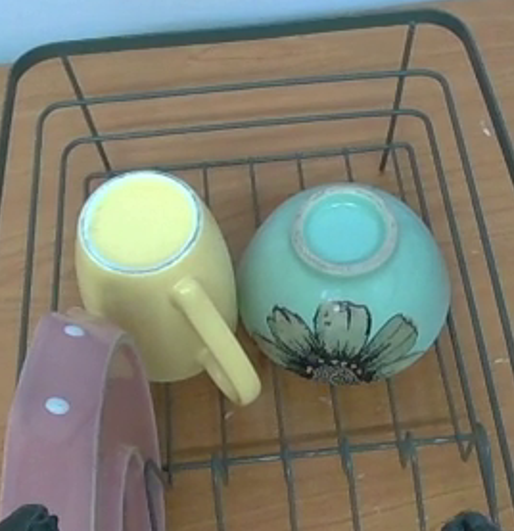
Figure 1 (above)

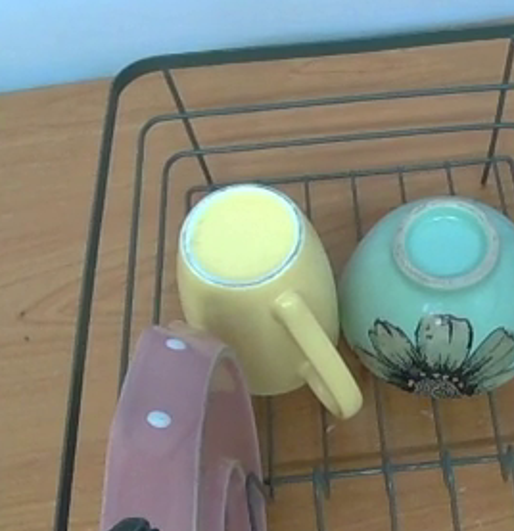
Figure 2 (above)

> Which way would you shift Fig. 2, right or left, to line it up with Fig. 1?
left
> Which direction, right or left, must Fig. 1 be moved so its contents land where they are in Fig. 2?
right
